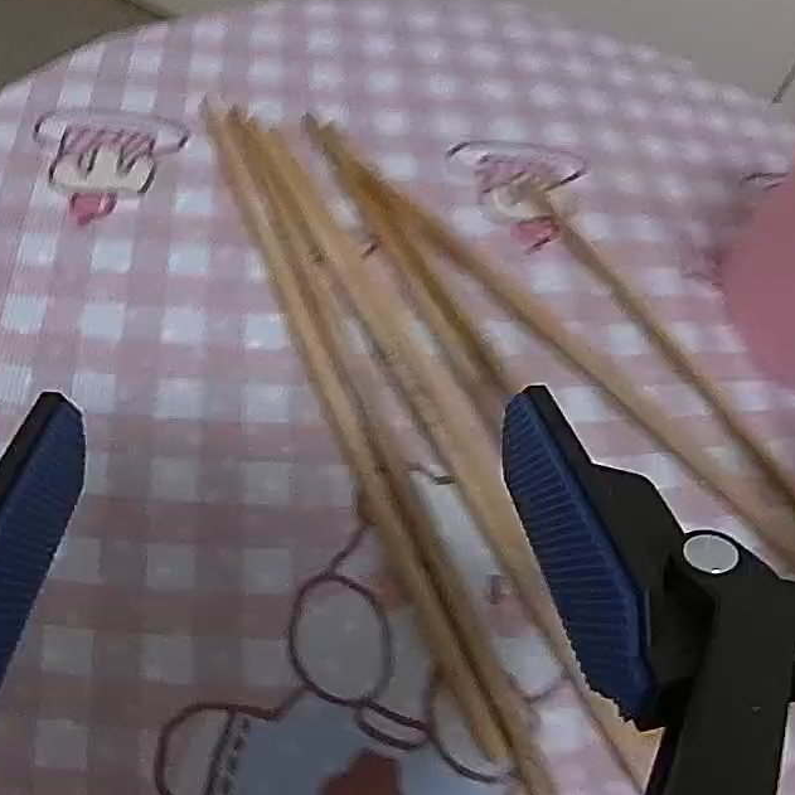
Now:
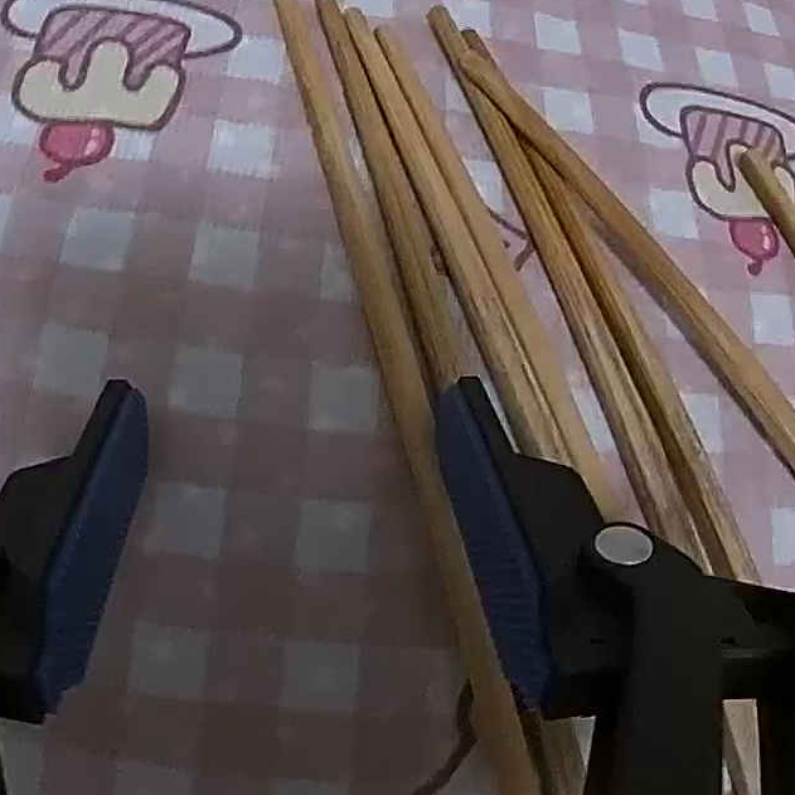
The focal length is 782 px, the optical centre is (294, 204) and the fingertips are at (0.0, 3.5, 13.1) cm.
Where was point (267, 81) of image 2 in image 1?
[206, 162]
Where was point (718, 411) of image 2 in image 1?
[513, 331]
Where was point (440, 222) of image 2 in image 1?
[314, 234]
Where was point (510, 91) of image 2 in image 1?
[357, 159]
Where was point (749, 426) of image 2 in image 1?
[540, 340]
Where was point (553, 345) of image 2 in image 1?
[392, 298]
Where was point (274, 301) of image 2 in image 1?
[220, 284]
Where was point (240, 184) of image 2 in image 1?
[193, 221]
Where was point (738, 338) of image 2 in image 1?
[527, 290]
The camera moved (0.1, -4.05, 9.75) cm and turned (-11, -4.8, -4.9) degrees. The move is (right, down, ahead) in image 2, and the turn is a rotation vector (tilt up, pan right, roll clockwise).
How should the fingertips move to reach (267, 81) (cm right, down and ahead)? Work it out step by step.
In image 1: (206, 162)
Lens distortion: small
Without the rotation = (206, 162) rotated by (11, 4.8, 4.9) degrees = (281, 4)
Shift in y = 4 − 81 = -77 px
Pixels from centre = 4 − 204 = -200 px
Depth = (focal length × move down − pixels from centre × move ahead) / shift = (782 × (-4.05) − (-200) × 9.75) / (-77) = (-3167.1 − (-1950)) / (-77) = -1217.1 / (-77) = 15.8 cm
Right of the camera = (x − centre x) × depth / focal length = (267 − 294) × 15.8 / 782 = -0.5 cm
Down from the camera = (y − centre y) × depth / focal length = (81 − 204) × 15.8 / 782 = -2.5 cm
From the fingertips = (right, down, depth) − fingertips = (-0.5, -2.5, 15.8) − (0.0, 3.5, 13.1) = (-0.5, -6.0, 2.7) cm
Would the fingertips close on that exact spot? no
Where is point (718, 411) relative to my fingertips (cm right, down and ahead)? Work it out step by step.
In image 1: (513, 331)
Lens distortion: too large to triangulate
Depth by eye ≈ 13.7 cm
Right of the camera ≈ 8.6 cm
Down from the camera ≈ 4.2 cm
From the fingertips = (right, down, depth) − fingertips = (8.6, 4.2, 13.7) − (0.0, 3.5, 13.1) = (8.6, 0.7, 0.6) cm
Would the fingertips close on that exact spot? no
